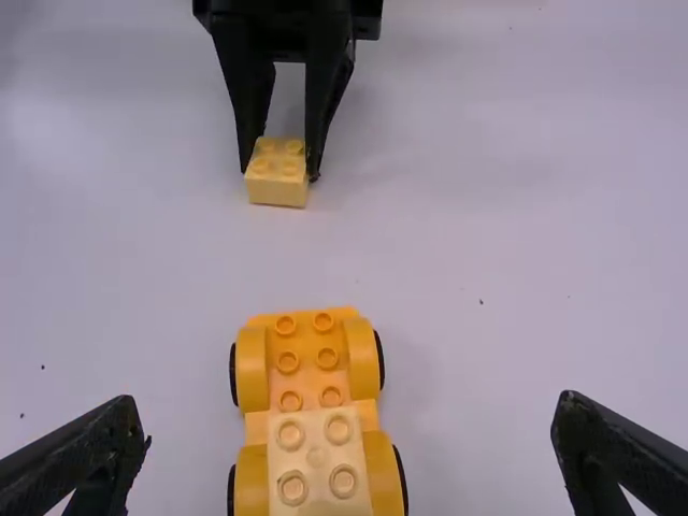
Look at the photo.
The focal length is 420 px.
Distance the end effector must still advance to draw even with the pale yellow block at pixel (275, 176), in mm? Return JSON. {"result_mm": 154}
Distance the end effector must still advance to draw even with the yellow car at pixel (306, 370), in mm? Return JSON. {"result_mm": 63}
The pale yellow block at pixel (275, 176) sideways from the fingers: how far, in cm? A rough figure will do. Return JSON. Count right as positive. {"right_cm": -4}
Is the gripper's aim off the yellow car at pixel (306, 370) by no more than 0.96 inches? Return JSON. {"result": false}
